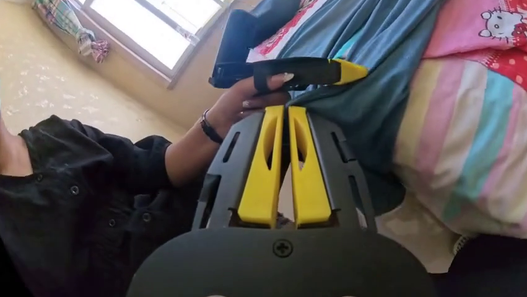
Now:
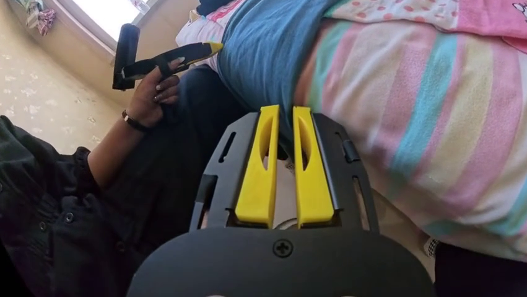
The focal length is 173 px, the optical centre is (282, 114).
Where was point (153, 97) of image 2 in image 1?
[227, 116]
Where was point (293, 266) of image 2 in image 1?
on the gripper
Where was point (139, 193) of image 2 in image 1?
hidden
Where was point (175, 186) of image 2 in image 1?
hidden
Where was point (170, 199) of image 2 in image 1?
hidden
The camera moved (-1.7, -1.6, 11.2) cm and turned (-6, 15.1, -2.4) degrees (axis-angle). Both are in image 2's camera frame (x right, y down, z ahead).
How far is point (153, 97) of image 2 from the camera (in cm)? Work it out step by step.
Same point in image 1: (227, 116)
Lens distortion: too large to triangulate
Depth ≈ 24.4 cm
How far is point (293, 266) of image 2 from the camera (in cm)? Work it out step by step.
Same point in image 1: it moves with the camera, so can't triangulate
Depth ≈ 3.9 cm
